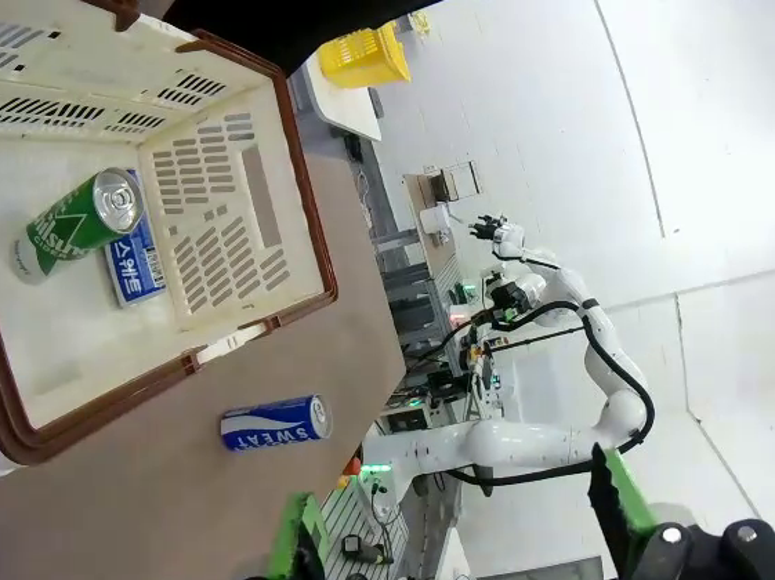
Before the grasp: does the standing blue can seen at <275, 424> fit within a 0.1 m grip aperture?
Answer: yes
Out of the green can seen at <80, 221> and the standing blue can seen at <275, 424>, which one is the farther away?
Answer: standing blue can
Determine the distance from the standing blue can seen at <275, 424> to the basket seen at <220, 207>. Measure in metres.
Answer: 0.248
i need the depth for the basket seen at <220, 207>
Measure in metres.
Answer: 0.494
